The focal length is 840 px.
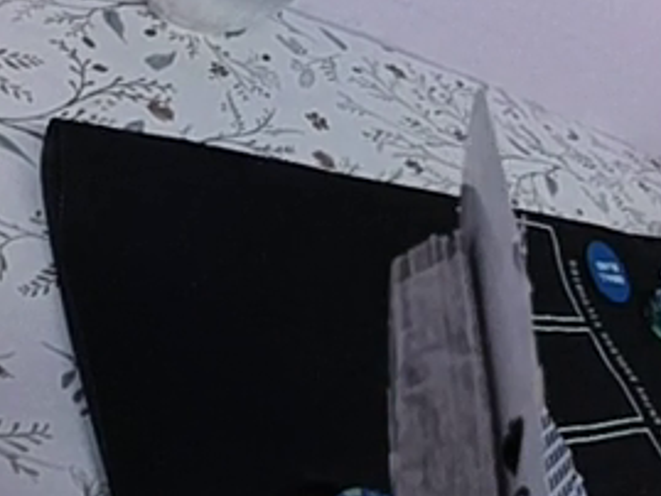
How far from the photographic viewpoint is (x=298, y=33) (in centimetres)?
60.2

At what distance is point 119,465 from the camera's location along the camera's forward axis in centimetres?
28.1

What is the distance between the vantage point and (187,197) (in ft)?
1.229

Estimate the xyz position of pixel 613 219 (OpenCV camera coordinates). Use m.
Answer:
(0.236, -0.024, 0.673)

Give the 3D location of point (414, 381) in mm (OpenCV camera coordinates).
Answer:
(10, 17, 105)

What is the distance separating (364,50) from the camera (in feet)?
2.113

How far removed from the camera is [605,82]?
77.4 centimetres

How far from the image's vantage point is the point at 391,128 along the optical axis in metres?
0.575

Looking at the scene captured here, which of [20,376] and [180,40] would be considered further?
[180,40]

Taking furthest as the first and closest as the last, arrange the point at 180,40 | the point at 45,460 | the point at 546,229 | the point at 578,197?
the point at 578,197, the point at 546,229, the point at 180,40, the point at 45,460

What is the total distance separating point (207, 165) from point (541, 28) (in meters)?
0.423

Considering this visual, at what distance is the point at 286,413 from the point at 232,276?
67mm

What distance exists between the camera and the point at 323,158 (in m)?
0.503

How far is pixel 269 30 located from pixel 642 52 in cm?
38.8

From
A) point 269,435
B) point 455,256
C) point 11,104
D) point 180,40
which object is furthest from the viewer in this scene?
point 180,40

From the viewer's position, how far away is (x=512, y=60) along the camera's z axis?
723 mm

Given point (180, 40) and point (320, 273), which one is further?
point (180, 40)

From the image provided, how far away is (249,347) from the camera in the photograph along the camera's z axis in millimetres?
352

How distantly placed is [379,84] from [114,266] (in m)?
0.329

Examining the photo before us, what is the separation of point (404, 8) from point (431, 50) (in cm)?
5.4

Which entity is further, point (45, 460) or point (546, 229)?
point (546, 229)

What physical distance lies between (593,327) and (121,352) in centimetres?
32.8

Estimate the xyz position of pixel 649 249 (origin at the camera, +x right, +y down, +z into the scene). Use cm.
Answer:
(26.1, 0.1, 65.2)
